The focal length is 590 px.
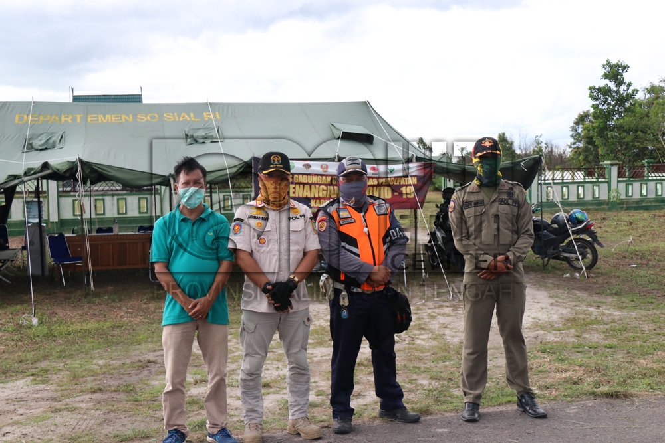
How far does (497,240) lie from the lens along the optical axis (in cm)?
404

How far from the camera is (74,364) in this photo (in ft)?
18.9

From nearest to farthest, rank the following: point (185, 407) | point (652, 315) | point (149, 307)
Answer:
point (185, 407), point (652, 315), point (149, 307)

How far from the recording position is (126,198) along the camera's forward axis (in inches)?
712

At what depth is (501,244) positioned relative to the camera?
4035 millimetres

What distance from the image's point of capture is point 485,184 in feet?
13.4

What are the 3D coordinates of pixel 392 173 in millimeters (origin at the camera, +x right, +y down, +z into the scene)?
(966, -777, 9641)

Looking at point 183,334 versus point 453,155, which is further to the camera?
point 453,155

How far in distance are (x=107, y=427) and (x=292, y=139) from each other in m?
7.72

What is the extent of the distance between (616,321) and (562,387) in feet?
9.33

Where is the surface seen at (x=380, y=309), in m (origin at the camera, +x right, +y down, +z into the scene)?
(0.31, 0.57, 3.84)

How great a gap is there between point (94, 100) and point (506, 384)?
16.7 meters

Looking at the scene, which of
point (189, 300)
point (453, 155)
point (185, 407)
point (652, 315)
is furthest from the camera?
point (453, 155)

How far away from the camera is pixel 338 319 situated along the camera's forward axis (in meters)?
3.83

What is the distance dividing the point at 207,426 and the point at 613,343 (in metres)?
4.18

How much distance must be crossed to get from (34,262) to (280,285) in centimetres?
911

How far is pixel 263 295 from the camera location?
366cm

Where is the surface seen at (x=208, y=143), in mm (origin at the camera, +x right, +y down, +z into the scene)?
(-2213, -1400, 10594)

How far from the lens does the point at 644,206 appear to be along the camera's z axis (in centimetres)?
1995

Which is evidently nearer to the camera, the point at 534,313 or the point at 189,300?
the point at 189,300

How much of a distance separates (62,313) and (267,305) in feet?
18.0

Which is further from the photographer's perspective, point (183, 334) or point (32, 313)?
point (32, 313)

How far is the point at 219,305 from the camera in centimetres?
365
